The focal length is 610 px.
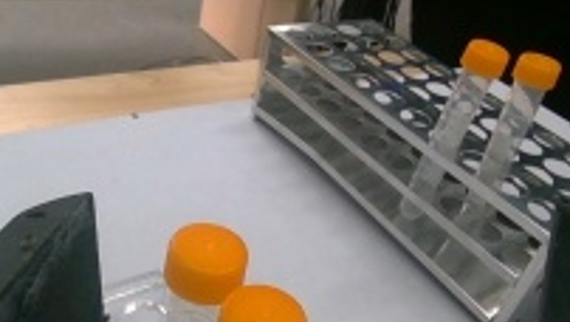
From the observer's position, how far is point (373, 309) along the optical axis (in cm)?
32.7

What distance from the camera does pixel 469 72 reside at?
0.318m

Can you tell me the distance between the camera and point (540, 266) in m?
0.297

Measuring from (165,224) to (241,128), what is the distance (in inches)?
5.22

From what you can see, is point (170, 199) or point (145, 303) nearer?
point (145, 303)

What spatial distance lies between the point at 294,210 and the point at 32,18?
85.41 inches

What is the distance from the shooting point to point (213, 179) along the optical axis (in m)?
0.397

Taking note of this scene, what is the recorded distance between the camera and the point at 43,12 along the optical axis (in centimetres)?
234.0

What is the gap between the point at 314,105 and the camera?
417mm

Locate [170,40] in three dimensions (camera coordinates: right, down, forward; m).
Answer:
(-0.435, -0.449, 2.362)

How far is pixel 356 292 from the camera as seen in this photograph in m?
0.336

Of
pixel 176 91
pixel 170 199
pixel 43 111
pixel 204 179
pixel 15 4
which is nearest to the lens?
pixel 170 199

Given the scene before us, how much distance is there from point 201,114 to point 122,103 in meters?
0.076

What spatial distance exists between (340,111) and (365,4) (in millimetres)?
1261

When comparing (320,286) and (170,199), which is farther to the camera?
(170,199)

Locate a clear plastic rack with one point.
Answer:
(125, 312)

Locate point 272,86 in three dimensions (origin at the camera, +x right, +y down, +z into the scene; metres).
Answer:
(-0.010, -0.054, 0.455)

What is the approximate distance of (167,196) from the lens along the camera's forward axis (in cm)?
37.1
